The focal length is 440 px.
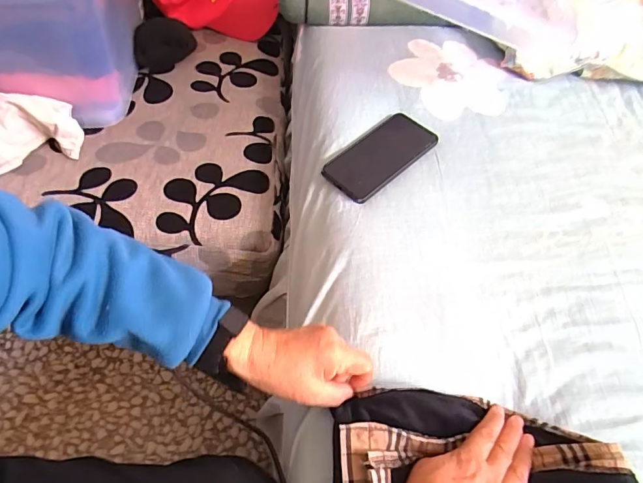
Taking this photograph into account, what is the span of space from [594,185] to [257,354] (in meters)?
0.530

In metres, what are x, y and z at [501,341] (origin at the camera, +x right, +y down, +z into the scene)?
(0.196, 0.108, 0.476)

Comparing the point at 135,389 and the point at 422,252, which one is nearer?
the point at 422,252

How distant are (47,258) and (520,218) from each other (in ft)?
1.724

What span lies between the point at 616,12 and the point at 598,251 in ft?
1.558

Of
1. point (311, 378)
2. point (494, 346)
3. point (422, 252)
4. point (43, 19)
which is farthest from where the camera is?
point (43, 19)

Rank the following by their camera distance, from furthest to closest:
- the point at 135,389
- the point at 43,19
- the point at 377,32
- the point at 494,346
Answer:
the point at 135,389
the point at 377,32
the point at 43,19
the point at 494,346

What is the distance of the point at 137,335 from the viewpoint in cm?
36.1

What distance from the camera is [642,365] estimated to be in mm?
466

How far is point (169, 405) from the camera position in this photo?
2.878 ft

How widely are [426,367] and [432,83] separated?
0.459m

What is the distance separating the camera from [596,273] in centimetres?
53.1

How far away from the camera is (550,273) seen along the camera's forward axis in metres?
0.529

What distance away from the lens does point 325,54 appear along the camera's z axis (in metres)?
0.718

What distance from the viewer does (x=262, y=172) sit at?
27.66 inches

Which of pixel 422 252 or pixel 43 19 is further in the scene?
pixel 43 19

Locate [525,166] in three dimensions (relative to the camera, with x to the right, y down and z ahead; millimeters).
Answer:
(290, -107, 620)

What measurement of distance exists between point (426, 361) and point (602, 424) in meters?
0.175

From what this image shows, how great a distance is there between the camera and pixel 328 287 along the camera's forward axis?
1.671 ft

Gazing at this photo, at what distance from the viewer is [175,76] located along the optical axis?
0.806 metres

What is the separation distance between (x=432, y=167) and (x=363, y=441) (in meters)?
0.372

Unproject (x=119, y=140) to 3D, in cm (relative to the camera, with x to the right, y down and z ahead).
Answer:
(-32.2, -16.2, 69.7)

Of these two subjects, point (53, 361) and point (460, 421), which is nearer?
point (460, 421)
